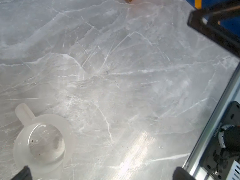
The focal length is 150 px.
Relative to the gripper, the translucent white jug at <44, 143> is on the left.
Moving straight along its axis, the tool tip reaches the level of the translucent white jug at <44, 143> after 165mm.
